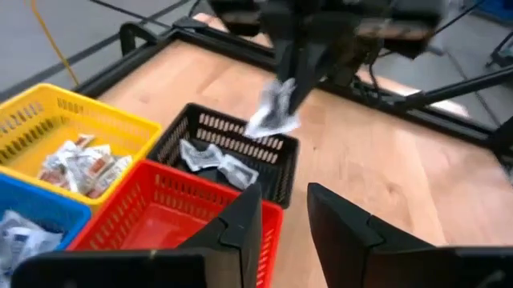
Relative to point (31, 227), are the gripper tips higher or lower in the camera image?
higher
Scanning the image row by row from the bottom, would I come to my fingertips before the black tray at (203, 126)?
yes
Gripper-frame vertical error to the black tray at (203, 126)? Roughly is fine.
down by 40 mm
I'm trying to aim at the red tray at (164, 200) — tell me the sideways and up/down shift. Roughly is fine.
left by 112 mm; down by 95 mm
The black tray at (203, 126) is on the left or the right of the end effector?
left
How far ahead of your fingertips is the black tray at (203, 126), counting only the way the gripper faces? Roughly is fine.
around 243 mm
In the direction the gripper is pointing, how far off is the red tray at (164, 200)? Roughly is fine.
around 147 mm
